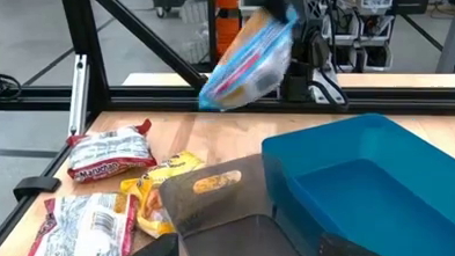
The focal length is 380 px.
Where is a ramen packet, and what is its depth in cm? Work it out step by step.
Pixel: (109, 152)
Opposite edges: (70, 161), (148, 144)
Apparent span = √((148 - 70)² + (161 - 144)²) = 80 px
Real span ≈ 10.9 cm
Distance from the camera = focal length · real span / apparent span = 380 · 10.9 / 80 = 51.8 cm
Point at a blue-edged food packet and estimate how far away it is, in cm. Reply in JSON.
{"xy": [269, 45], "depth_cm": 38.6}
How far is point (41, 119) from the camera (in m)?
2.48
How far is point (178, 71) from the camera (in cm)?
63.2
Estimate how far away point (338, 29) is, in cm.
208.8
